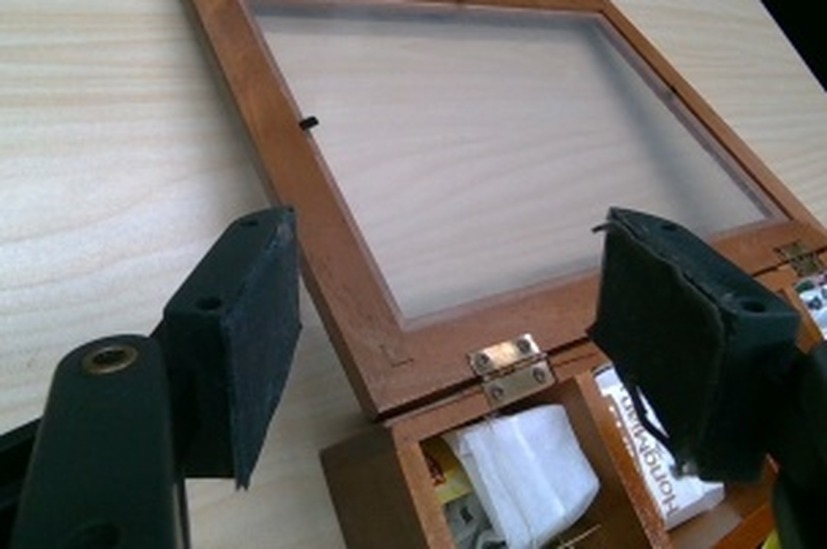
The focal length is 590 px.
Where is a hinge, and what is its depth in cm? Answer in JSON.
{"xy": [512, 365], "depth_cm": 16.4}
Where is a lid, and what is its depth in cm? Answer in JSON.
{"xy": [469, 112], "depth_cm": 28.2}
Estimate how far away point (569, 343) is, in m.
0.178
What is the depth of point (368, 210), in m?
0.230
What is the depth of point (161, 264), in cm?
18.5
